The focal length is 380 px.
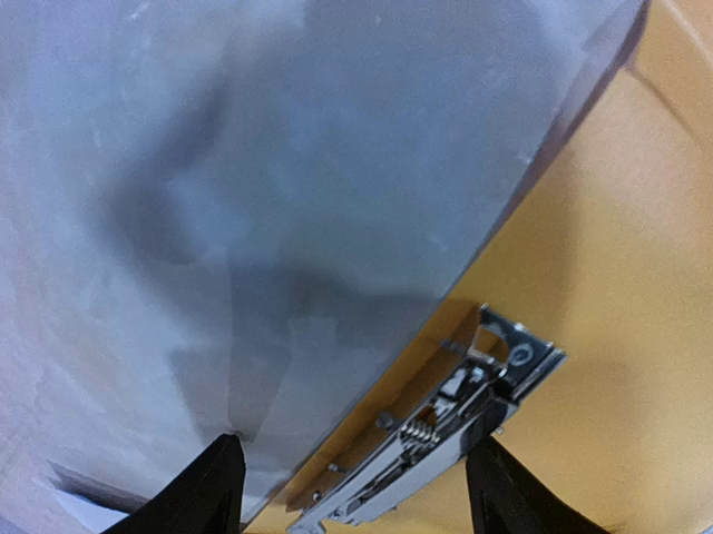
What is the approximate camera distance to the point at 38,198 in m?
0.064

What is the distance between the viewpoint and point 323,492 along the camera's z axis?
9.3cm

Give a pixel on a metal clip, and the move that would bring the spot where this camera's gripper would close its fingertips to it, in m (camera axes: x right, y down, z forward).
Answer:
(447, 428), offset (0.021, -0.015, -0.015)

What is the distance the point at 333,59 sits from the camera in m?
0.052

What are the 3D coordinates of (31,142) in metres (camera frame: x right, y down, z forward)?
(-0.069, -0.025, 0.058)

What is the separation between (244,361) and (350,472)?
0.040m

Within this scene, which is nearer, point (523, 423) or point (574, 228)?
point (574, 228)

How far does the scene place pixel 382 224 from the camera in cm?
6.4

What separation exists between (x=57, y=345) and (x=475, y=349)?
0.361 ft

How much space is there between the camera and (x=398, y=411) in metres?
0.080

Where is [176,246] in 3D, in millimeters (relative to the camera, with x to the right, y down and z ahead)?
(-34, -3, 68)

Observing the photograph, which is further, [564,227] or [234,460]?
[234,460]

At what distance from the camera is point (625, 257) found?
0.064 m

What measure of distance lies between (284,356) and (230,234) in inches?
1.16

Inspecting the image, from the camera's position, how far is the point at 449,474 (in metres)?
0.098

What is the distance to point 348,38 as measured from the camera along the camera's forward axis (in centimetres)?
5.1

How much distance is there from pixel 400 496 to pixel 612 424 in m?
0.066

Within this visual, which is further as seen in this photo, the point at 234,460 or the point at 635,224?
the point at 234,460
